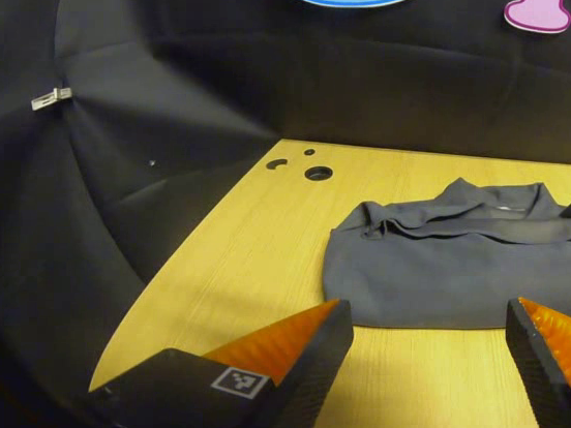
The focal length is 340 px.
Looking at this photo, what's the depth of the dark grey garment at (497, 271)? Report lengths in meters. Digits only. 0.329
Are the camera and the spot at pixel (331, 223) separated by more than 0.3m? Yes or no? Yes
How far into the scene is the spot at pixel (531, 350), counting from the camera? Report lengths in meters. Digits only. 0.085
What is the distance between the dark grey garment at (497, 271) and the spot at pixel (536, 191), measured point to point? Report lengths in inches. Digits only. 10.4
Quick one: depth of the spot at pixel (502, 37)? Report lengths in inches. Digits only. 14.4
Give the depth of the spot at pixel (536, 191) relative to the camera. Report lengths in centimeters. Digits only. 45.9
